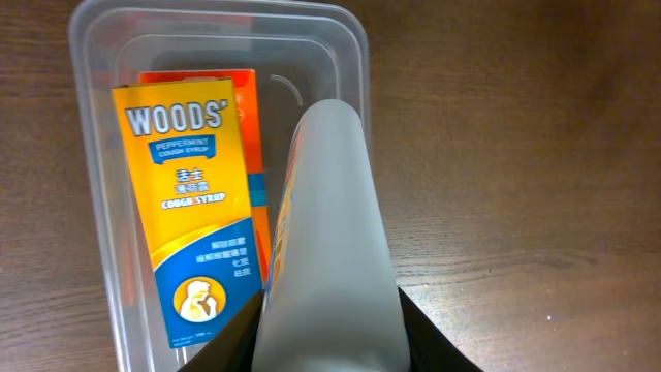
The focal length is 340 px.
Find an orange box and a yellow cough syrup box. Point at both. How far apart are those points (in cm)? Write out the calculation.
Orange box: pixel (244, 76), depth ≈ 21.0 cm
Yellow cough syrup box: pixel (178, 118), depth ≈ 16.5 cm
Gap across the image ≈ 4.1 cm
Depth gap = 21.0 − 16.5 = 4.5 cm
Distance = √(gap across the image² + depth gap²) = √(4.1² + 4.5²) = 6.1 cm
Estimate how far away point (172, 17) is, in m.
0.156
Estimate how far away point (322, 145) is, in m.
0.110
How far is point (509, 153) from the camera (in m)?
0.328
